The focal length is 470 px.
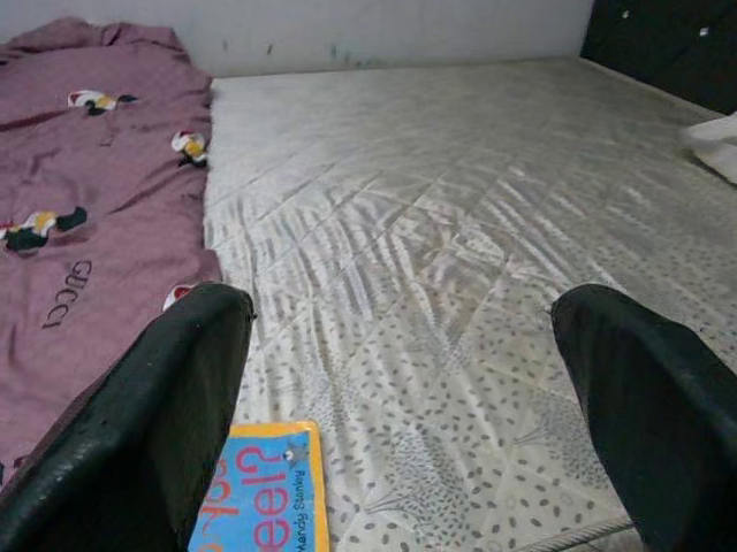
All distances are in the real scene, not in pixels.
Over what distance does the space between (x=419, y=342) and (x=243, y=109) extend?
785mm

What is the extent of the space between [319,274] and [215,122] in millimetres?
571

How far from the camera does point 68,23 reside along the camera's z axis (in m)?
1.076

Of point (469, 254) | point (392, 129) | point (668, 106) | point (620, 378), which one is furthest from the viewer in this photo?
point (668, 106)

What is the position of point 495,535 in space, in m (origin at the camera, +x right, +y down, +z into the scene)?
(0.101, 0.209, 0.371)

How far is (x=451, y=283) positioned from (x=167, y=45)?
0.959 metres

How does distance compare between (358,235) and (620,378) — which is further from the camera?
(358,235)

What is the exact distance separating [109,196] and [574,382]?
766mm

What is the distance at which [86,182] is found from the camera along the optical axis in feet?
2.426

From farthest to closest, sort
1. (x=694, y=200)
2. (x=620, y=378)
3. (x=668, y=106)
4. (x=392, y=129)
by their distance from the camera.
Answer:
(x=668, y=106) → (x=392, y=129) → (x=694, y=200) → (x=620, y=378)

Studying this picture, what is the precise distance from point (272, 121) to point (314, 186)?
312mm

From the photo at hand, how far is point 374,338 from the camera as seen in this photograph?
53.3cm

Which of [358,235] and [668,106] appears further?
[668,106]

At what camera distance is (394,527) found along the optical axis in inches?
14.71

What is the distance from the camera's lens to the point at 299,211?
2.425 ft

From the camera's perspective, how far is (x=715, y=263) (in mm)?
658

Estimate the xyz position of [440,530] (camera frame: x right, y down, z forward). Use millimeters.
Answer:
(57, 207, 373)

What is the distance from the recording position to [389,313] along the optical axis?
0.565 m

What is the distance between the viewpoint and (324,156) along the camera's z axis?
891 millimetres

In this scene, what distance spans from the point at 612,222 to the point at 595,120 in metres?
0.464

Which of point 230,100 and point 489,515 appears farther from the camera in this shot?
point 230,100

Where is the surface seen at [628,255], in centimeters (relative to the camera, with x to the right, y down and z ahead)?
(36.9, -2.2, 66.6)

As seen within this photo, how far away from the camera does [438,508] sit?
38.5 centimetres
